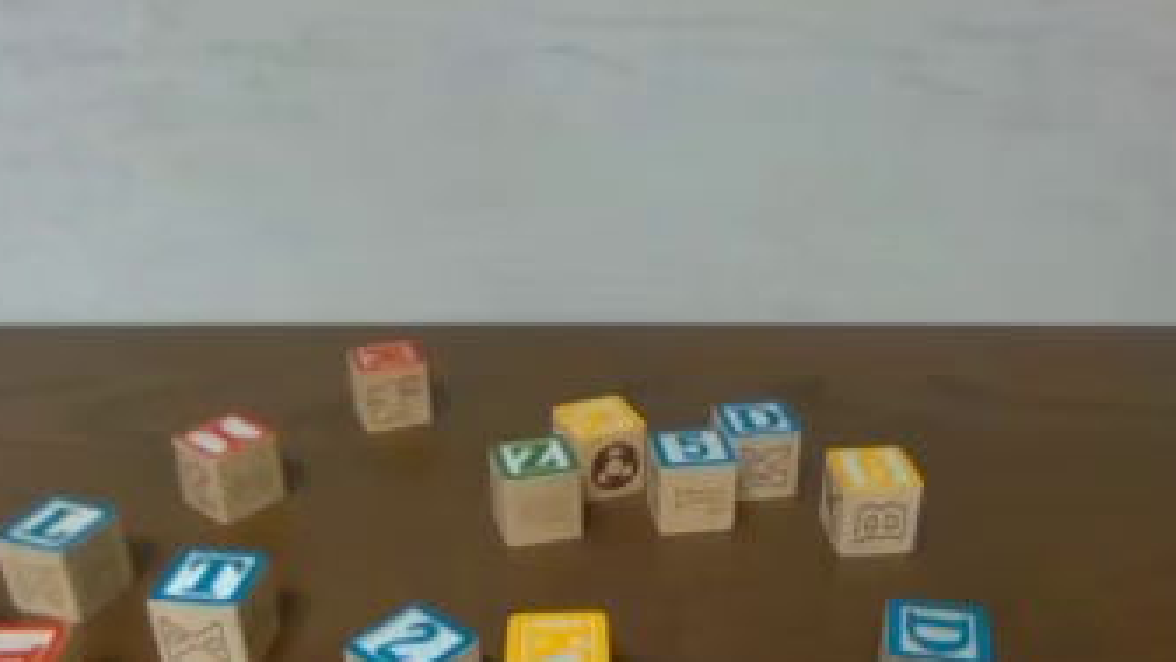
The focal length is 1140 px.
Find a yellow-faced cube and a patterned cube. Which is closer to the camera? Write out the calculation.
Yellow-faced cube: at (869, 502), depth ≈ 42.7 cm
Patterned cube: at (411, 660), depth ≈ 33.3 cm
Depths: 33.3 < 42.7
Closer: patterned cube
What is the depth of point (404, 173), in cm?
58.2
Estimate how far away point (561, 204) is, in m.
0.594
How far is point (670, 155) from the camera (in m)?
0.583
